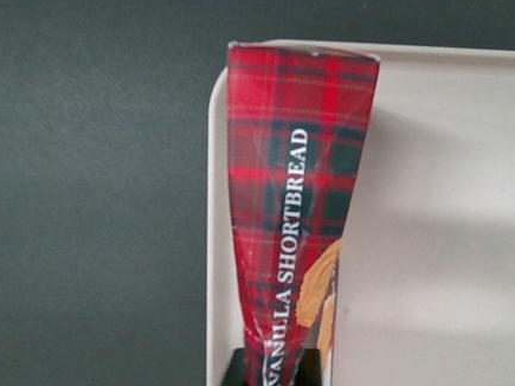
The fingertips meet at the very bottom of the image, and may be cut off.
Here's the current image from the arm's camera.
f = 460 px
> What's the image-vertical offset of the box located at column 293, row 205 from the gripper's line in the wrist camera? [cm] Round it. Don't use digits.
six centimetres up
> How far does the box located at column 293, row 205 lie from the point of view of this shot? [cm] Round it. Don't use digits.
twelve centimetres
